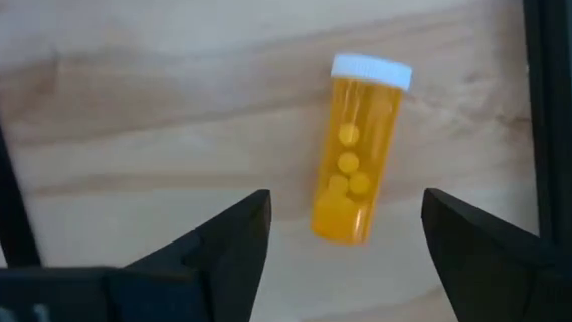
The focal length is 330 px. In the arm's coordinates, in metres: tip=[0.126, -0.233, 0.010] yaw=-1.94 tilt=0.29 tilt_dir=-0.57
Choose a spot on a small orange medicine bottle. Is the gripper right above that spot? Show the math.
Small orange medicine bottle: at (353, 161)
Going straight down, the gripper lands at: (346, 197)
Offset right in the image ≈ 0.002 m
Offset up in the image ≈ 0.012 m
Image right, in the arm's axes = (cos(yaw), sin(yaw)) = (cos(-1.94), sin(-1.94)) = (-0.361, -0.933)
Image up, in the arm's axes = (-sin(yaw), cos(yaw)) = (0.933, -0.361)
Move = offset right * image right + offset up * image up = 0.002 * (-0.361, -0.933) + 0.012 * (0.933, -0.361) = (0.010, -0.006) m
Goal = tip + move = (0.126, -0.233) + (0.010, -0.006) = (0.136, -0.239) m
Distance to move = sqrt(0.010^2 + (-0.006)^2) = 0.012 m
Lined up (within 0.02 m)? 0.012 < 0.02, so yes
